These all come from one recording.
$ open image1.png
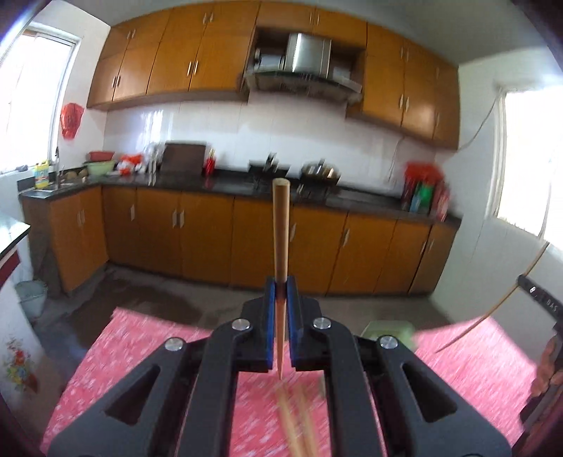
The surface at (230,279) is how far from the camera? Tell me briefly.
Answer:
Somewhere near 1.48 m.
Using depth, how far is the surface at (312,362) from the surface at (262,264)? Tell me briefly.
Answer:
Looks like 1.39 m.
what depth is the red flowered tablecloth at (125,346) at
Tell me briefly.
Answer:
Roughly 0.29 m from the viewpoint.
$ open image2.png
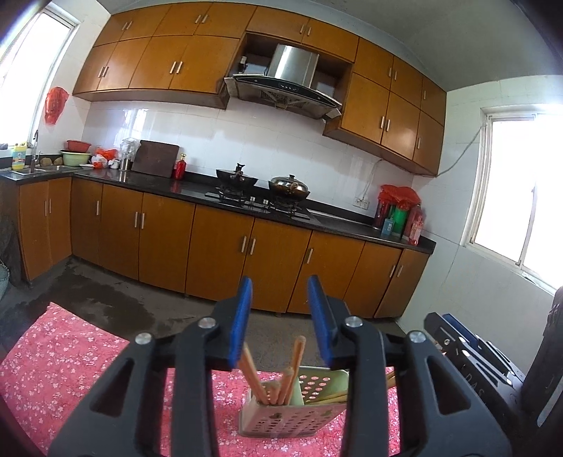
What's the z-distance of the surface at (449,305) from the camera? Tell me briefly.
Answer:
1.18 m.
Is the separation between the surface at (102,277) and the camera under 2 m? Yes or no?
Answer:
yes
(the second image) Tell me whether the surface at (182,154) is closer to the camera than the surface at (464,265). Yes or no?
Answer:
no
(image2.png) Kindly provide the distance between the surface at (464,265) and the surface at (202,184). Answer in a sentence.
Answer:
My estimate is 2.14 m.
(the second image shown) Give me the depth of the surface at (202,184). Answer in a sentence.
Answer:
It's roughly 1.63 m from the lens.
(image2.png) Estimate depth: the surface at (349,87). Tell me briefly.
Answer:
1.29 m.
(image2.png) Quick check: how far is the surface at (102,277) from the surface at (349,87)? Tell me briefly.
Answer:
About 2.33 m apart.
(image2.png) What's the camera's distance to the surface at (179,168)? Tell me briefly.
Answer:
1.55 m from the camera.
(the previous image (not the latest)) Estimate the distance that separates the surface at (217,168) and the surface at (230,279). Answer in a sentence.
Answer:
That's roughly 0.93 m.
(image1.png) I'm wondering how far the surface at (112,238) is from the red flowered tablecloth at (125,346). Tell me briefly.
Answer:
1.50 m or so.
